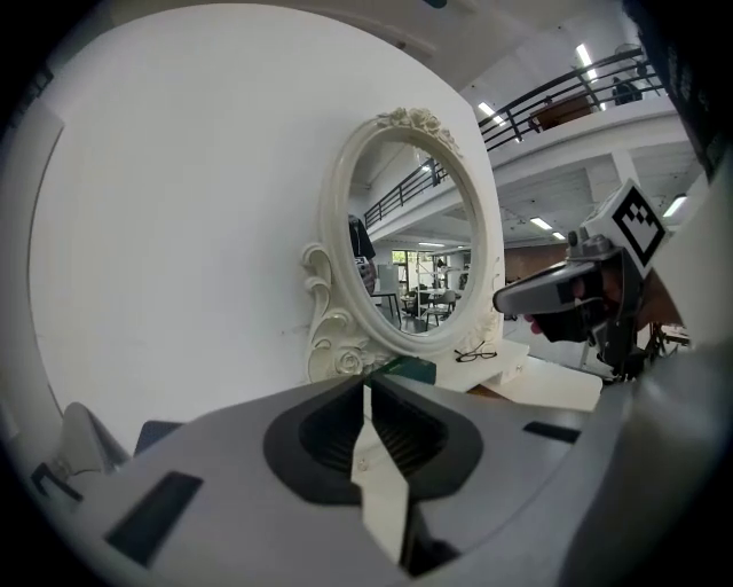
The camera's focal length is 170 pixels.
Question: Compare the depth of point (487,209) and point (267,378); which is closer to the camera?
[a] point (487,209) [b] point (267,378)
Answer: [b]

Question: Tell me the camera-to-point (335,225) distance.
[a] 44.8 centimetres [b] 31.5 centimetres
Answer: [b]

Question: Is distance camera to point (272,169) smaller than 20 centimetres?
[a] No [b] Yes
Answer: [a]

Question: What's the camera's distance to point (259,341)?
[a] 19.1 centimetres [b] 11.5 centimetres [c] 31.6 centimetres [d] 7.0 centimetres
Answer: [c]

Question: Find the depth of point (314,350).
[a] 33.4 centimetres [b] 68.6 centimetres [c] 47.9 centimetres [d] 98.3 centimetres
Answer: [a]

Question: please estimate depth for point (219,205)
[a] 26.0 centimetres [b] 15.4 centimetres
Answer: [a]

